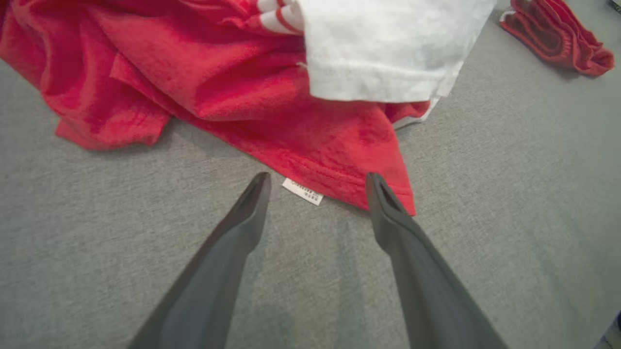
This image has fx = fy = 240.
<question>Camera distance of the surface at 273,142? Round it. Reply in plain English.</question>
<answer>It's 15 centimeters away.</answer>
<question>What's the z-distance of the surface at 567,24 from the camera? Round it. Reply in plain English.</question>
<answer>27 centimeters, roughly.</answer>
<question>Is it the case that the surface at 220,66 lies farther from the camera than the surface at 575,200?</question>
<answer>No.</answer>
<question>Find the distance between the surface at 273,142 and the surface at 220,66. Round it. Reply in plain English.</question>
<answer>Around 5 centimeters, point to point.</answer>
